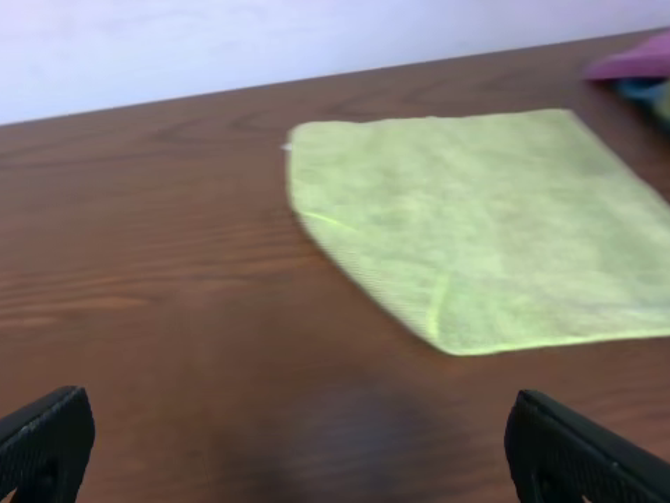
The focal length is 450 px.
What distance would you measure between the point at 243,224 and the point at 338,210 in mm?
80

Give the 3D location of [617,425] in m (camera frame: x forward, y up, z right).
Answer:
(0.247, -0.090, 0.146)

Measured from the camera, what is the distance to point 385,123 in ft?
1.635

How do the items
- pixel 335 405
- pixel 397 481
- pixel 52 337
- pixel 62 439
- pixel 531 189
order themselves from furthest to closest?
pixel 531 189, pixel 52 337, pixel 335 405, pixel 397 481, pixel 62 439

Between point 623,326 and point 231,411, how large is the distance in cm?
24.4

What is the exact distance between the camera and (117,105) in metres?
0.551

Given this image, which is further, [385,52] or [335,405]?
[385,52]

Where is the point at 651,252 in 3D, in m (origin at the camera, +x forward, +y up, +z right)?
(0.346, 0.000, 0.228)

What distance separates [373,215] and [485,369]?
15.6cm

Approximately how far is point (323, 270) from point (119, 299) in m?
0.146

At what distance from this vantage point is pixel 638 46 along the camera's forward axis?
2.103 ft

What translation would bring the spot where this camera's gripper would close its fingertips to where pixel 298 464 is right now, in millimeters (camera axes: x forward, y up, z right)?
(132, -73, -10)

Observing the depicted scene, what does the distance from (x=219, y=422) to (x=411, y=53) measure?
0.554 meters

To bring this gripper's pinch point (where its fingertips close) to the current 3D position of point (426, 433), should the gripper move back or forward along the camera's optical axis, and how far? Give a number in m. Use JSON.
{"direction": "forward", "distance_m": 0.146}

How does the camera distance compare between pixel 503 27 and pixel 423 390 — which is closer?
pixel 423 390

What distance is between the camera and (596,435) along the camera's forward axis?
76mm

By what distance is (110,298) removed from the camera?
1.009 ft

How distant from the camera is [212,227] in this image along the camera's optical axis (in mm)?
367

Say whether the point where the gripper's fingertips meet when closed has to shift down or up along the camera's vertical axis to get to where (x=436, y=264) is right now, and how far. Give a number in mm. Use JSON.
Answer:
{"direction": "up", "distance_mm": 24}

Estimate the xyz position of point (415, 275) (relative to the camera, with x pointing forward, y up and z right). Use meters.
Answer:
(0.327, -0.017, 0.056)

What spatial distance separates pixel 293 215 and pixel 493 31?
457 millimetres

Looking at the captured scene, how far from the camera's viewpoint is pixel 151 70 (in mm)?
540

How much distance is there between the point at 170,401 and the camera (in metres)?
0.250

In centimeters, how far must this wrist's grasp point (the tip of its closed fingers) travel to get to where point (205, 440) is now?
16.6

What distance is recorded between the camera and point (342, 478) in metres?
0.223

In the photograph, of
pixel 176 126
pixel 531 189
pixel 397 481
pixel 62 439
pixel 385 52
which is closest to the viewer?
pixel 62 439

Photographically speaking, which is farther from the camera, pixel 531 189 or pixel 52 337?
pixel 531 189
